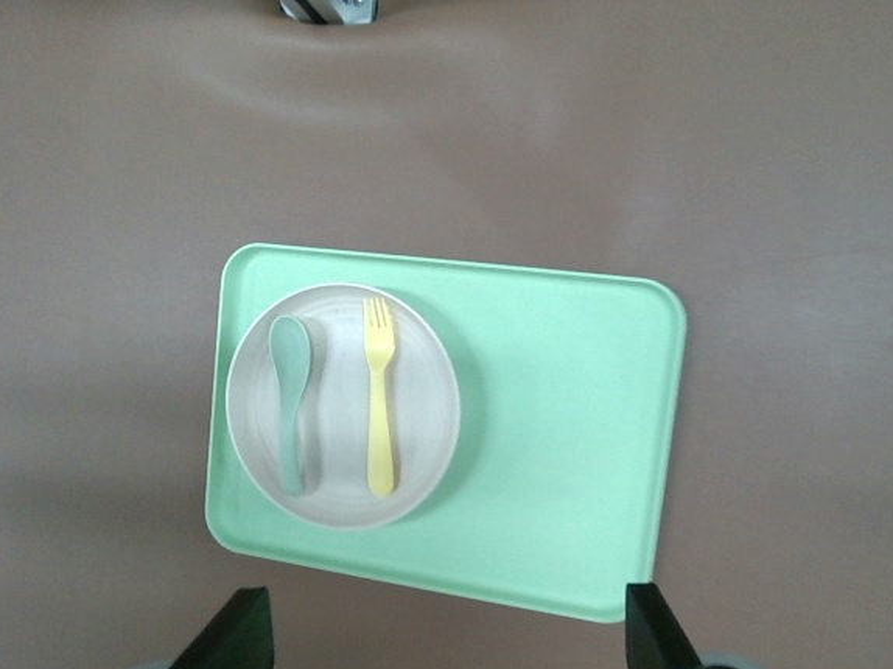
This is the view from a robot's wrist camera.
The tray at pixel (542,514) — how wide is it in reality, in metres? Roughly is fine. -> 0.27 m.
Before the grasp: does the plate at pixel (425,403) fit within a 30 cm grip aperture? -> Yes.
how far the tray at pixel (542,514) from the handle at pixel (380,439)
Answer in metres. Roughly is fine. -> 0.14 m.
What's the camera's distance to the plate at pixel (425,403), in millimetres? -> 486 mm.
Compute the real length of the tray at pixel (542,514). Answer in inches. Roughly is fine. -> 15 in.
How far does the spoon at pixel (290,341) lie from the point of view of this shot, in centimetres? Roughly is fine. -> 49 cm.
